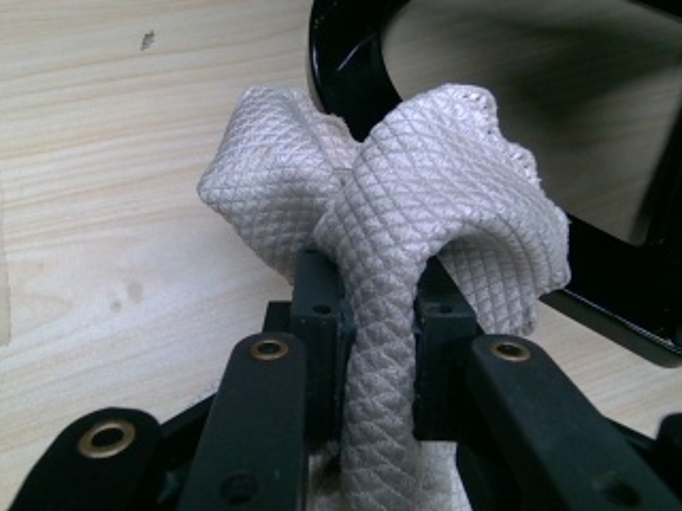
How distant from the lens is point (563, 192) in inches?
8.93

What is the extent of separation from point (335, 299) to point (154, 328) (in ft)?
0.393

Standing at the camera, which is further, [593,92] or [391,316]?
[593,92]

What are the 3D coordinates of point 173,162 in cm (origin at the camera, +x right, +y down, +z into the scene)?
(-7.8, -4.3, 21.3)

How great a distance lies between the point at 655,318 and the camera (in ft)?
0.620

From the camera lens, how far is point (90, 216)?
197 millimetres

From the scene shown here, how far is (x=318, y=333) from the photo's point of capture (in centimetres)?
7.9

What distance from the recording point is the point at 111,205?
200mm

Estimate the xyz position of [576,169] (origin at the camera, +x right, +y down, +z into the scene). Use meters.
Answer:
(0.117, -0.043, 0.234)

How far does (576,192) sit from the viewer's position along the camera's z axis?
0.746ft

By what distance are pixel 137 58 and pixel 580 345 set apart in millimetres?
255

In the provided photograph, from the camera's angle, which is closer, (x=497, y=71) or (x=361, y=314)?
(x=361, y=314)

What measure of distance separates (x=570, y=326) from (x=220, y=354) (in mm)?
143

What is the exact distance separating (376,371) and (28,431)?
14.4 cm

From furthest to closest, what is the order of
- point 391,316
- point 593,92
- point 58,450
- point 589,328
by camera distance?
1. point 593,92
2. point 589,328
3. point 391,316
4. point 58,450

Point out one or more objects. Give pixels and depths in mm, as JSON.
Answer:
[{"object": "bunched white cloth", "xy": [403, 213], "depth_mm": 85}]

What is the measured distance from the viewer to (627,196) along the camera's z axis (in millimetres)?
229

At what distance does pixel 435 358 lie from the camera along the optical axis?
0.080m
